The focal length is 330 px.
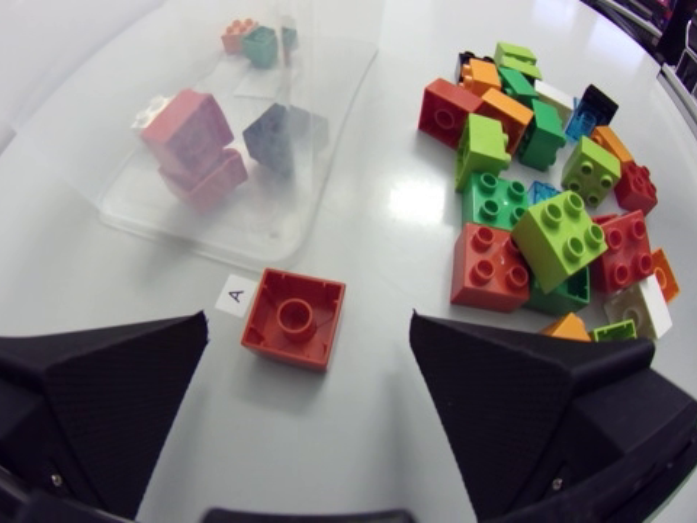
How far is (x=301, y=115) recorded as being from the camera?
0.095 meters

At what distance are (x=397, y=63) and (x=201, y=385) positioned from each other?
0.852 ft

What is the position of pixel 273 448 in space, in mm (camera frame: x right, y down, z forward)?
(-27, 74, 113)

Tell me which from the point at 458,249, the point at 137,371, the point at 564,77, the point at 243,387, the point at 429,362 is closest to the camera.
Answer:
the point at 137,371

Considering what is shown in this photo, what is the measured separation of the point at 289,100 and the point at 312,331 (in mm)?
80

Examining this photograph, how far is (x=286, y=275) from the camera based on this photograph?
12.0 centimetres

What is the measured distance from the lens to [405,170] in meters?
0.176

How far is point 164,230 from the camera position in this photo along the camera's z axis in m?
0.155

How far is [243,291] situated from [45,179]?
0.215m

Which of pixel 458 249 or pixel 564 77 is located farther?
pixel 564 77

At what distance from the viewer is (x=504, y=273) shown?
0.128 meters

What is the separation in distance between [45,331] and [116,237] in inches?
2.91

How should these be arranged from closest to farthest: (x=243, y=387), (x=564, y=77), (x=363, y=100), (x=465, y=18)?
(x=243, y=387) → (x=363, y=100) → (x=564, y=77) → (x=465, y=18)

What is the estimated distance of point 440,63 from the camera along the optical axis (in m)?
0.234

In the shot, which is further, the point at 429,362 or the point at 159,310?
the point at 159,310

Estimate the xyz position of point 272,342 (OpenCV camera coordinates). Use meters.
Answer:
(-0.029, 0.032, 0.122)

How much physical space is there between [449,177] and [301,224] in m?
0.088

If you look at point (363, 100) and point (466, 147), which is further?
point (363, 100)

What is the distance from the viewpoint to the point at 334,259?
0.151m

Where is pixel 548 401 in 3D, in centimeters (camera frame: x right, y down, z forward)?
(3.5, 2.4, 4.5)

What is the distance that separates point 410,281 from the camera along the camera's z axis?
5.77 inches

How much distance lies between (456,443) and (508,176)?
15.6 centimetres

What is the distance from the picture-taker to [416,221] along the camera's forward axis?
6.33 inches
